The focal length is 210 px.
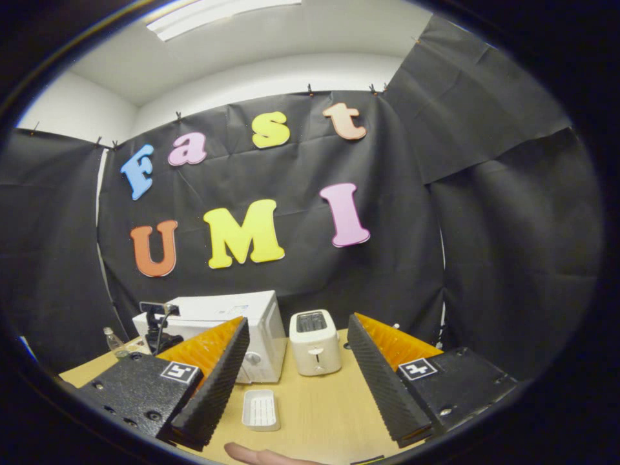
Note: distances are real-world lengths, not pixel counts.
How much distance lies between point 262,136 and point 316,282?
0.84 meters

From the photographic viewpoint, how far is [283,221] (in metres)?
0.88

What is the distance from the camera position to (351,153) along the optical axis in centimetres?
91.4

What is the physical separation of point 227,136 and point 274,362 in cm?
113.7

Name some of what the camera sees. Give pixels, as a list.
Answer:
- white tray [261, 409]

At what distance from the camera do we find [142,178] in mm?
826

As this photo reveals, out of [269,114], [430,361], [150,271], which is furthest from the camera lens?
[269,114]

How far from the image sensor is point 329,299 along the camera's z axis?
2.753ft

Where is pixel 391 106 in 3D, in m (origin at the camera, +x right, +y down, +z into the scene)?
(0.500, -0.831, 0.922)

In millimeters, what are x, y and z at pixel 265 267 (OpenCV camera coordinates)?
(-187, 168, 851)

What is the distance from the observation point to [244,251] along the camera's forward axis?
0.86m

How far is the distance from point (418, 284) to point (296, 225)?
2.118 feet

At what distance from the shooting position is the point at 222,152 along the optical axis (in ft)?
2.98

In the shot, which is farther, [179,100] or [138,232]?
[179,100]

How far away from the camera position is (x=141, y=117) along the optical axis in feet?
2.97

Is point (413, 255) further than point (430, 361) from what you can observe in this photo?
Yes

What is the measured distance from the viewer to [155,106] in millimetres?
915

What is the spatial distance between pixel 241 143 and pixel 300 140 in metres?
0.30
